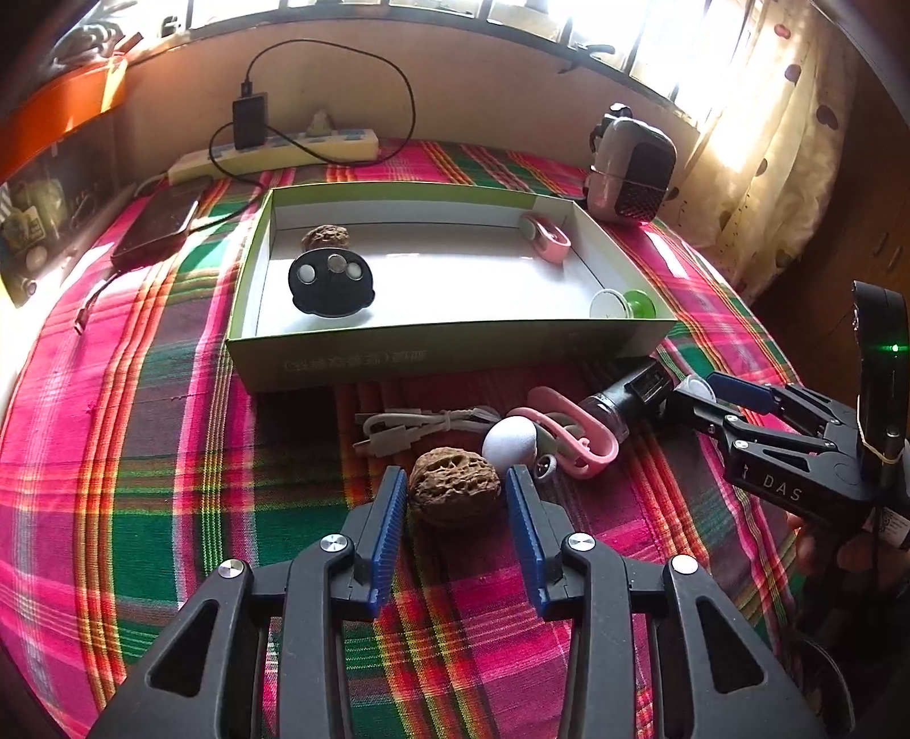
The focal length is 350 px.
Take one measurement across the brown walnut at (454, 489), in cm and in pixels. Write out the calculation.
True size ≈ 2.7 cm
Edge pixels: (453, 447), (456, 526)
Size in pixels = sqrt((456 - 453)^2 + (526 - 447)^2) = 79 px
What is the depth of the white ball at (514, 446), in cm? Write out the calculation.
True size ≈ 2.0 cm
Edge pixels: (495, 425), (531, 464)
Size in pixels = sqrt((531 - 495)^2 + (464 - 425)^2) = 53 px
Distance = focal length * true size / size in pixels = 350 * 2.0 / 53 = 13.2 cm
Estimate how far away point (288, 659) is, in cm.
4.1
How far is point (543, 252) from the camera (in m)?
0.246
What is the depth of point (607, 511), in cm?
13.9
